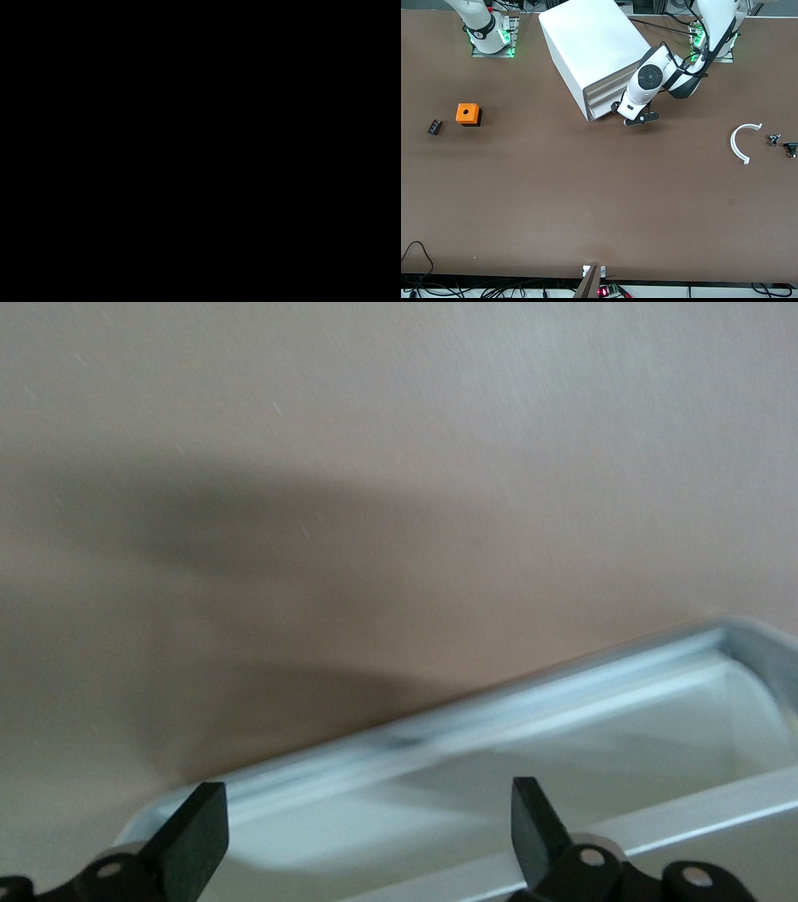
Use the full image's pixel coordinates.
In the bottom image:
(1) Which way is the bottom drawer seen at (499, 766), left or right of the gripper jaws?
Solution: right
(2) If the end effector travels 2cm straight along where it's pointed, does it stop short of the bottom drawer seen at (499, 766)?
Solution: yes
